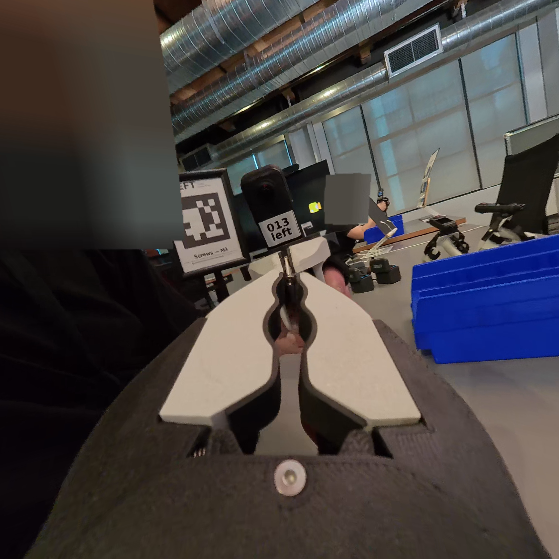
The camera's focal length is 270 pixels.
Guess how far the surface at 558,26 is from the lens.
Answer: 3.44 m
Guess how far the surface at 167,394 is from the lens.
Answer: 0.07 m
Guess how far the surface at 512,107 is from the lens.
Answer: 4.05 m
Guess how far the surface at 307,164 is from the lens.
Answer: 5.05 m
